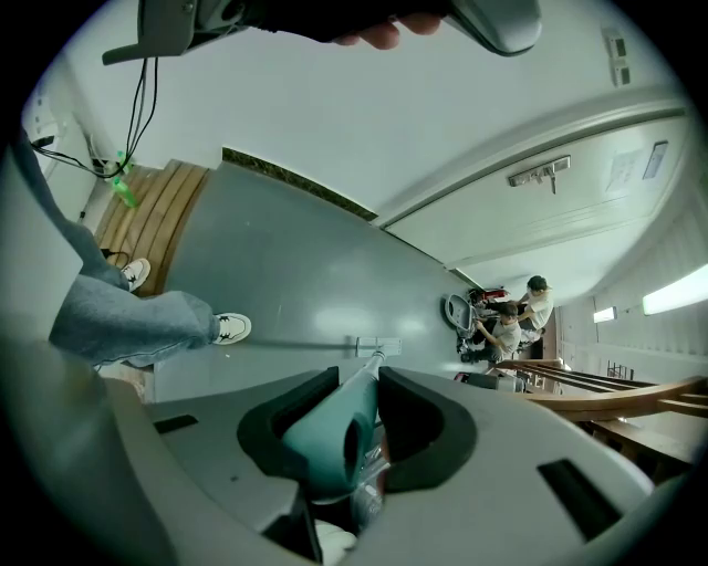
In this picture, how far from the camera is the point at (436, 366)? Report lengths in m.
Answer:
Approx. 1.678 m
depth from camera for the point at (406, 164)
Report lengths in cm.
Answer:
Approx. 79.4 cm
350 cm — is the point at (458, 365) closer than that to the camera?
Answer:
Yes
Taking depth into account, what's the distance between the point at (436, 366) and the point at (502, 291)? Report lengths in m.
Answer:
Approx. 2.675 m
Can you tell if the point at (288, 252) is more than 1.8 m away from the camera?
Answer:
No
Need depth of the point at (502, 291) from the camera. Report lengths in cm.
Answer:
Approx. 292.0 cm
